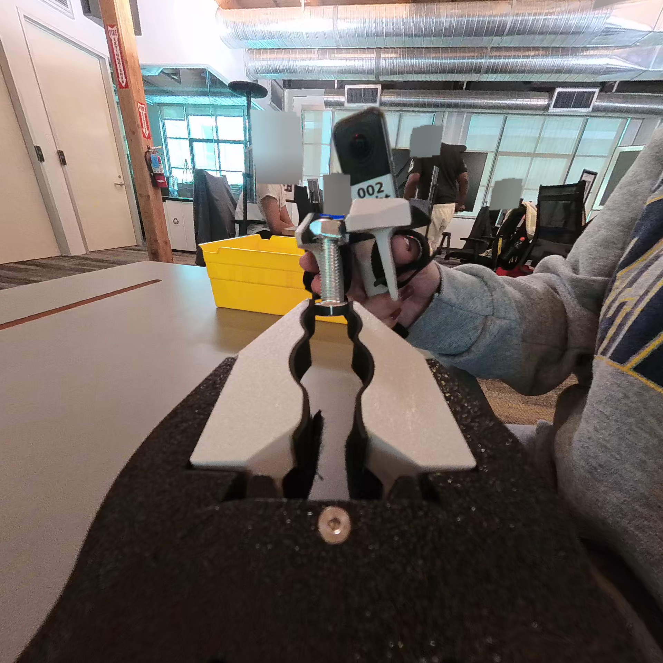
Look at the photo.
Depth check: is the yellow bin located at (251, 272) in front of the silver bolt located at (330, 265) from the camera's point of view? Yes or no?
No

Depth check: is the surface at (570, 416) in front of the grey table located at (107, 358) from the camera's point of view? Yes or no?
Yes

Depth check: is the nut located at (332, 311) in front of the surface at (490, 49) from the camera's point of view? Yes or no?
Yes

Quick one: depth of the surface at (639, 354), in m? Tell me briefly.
In this image, the depth of the surface at (639, 354) is roughly 0.176 m.

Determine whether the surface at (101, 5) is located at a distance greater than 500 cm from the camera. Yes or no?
No

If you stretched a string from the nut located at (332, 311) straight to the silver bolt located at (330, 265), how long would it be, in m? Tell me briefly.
Straight-line distance, the nut located at (332, 311) to the silver bolt located at (330, 265): 0.021 m.

